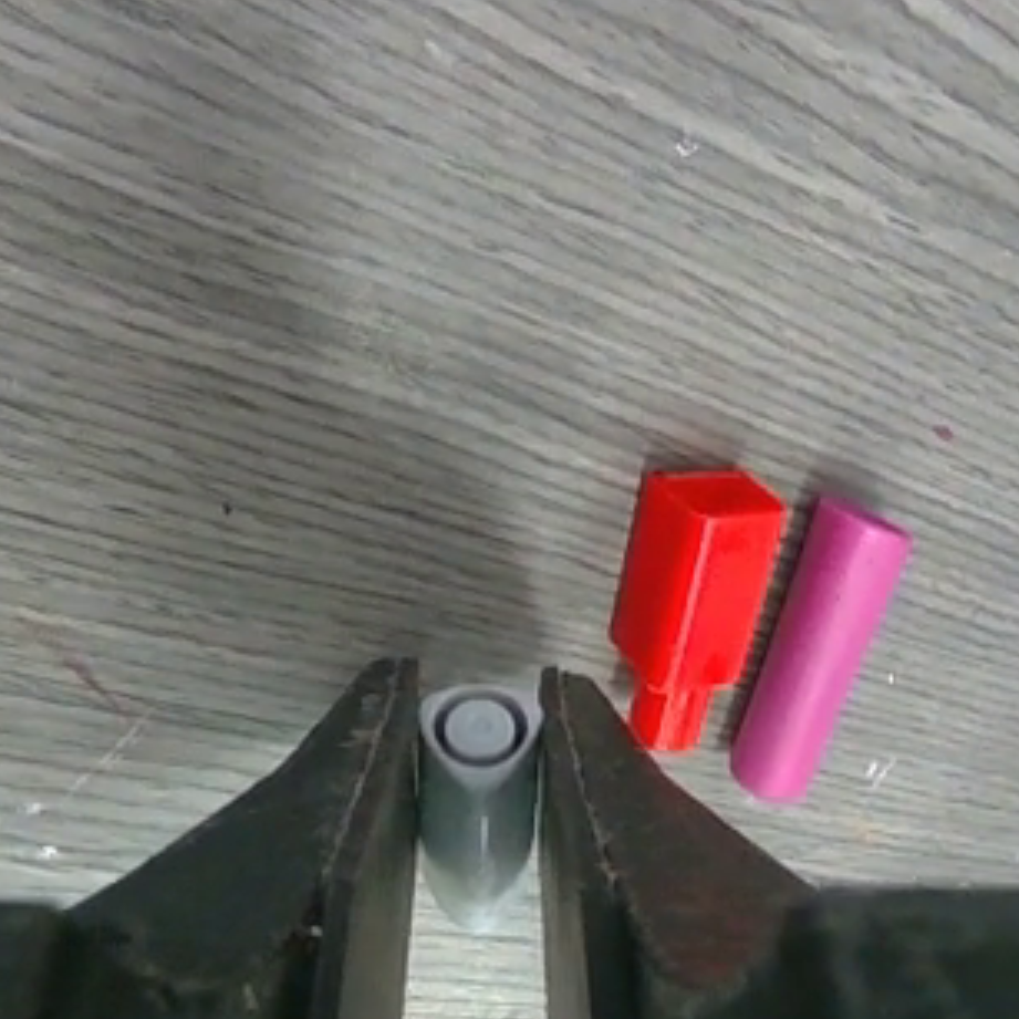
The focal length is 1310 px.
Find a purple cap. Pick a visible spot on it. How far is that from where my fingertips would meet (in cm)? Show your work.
Where the fingertips would meet: at (469, 692), depth ≈ 14.9 cm
Purple cap: at (818, 642), depth ≈ 16.1 cm
Ahead = object depth - fingertip depth = 16.1 - 14.9 = 1.2 cm
Right of the fingertips ≈ 4.3 cm
Down from the fingertips ≈ -0.5 cm
Total distance = √(ahead² + right² + down²) = √(1.2² + 4.3² + (-0.5)²) = 4.5 cm
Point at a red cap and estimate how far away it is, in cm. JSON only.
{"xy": [695, 599], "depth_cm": 14.6}
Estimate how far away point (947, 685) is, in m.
0.19
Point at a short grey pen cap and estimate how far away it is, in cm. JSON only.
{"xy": [479, 788], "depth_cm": 12.2}
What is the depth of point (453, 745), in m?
0.12
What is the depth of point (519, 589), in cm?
15.1
